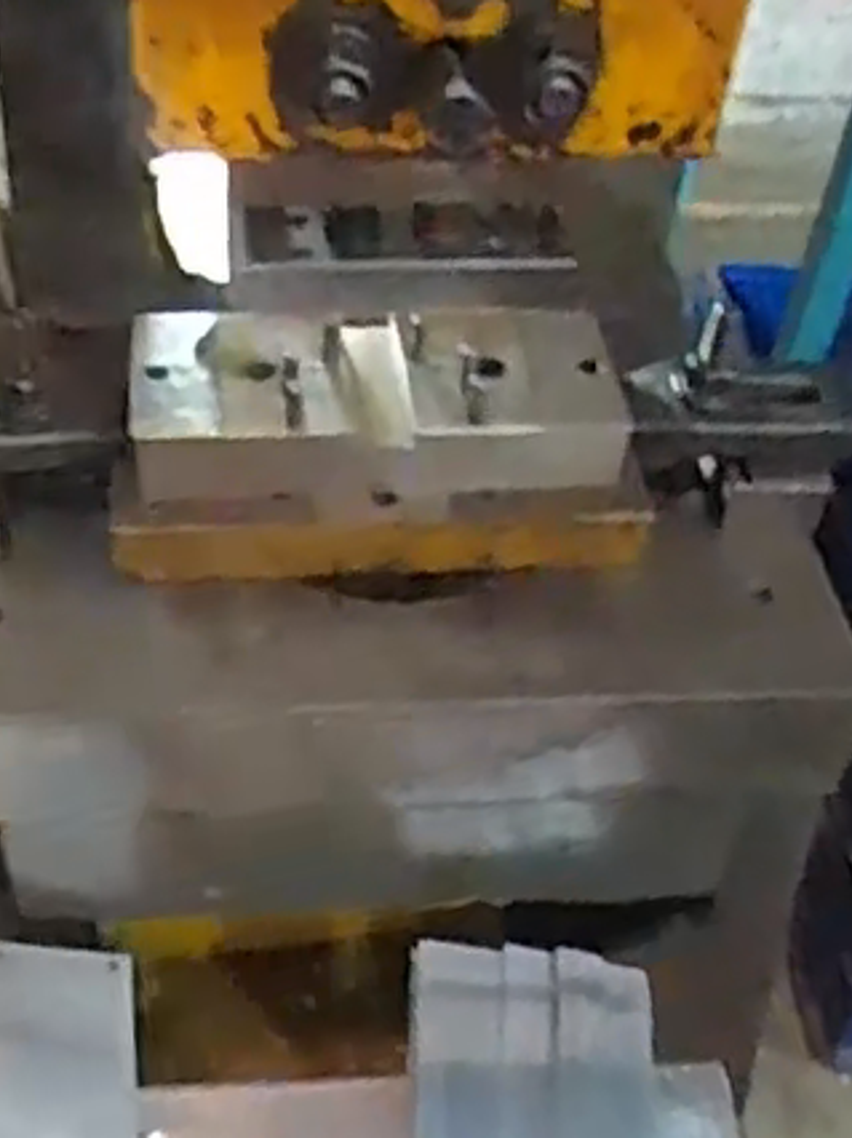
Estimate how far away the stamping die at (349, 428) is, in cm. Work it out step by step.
Endpoints: (111, 482), (641, 475)
Physical span ≈ 20.7 cm
Span in the image = √((641 - 111)² + (482 - 475)²) = 530 px
Focal length ≈ 1510 px
Distance from the camera = focal length × physical span / span in the image = 1510 × 20.7 / 530 = 59.0 cm
